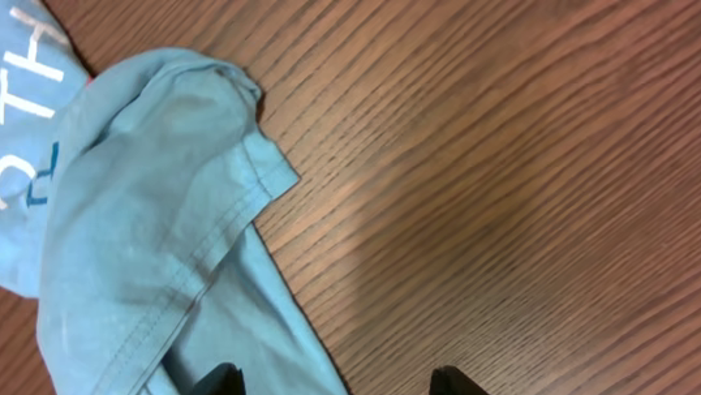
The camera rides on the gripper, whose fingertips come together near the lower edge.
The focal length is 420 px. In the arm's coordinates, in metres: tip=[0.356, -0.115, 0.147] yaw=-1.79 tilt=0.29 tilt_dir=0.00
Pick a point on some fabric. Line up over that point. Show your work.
Fabric: pixel (4, 76)
Going straight down, the gripper lands at: (353, 253)
Offset right in the image ≈ -0.198 m
Offset up in the image ≈ 0.100 m
Image right, in the arm's axes = (cos(yaw), sin(yaw)) = (cos(-1.79), sin(-1.79)) = (-0.217, -0.976)
Image up, in the arm's axes = (-sin(yaw), cos(yaw)) = (0.976, -0.217)
Move = offset right · image right + offset up · image up = -0.198 · (-0.217, -0.976) + 0.100 · (0.976, -0.217) = (0.141, 0.172) m
Target = tip + move = (0.356, -0.115) + (0.141, 0.172) = (0.497, 0.057) m
Length of the move = √(0.141² + 0.172²) = 0.222 m
Lined up to begin with (within 0.02 m)? 0.222 ≥ 0.02, so no
